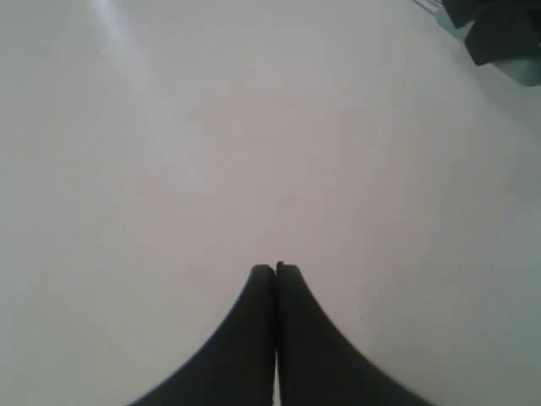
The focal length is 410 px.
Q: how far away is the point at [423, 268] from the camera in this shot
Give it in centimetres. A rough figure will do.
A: 23cm.
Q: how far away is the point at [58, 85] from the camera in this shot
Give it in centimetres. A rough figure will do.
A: 41cm.
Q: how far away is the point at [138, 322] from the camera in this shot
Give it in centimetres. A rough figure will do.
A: 23cm.
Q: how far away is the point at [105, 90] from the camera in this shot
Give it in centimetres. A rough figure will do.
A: 39cm.
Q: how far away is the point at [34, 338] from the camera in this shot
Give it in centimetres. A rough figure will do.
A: 24cm.
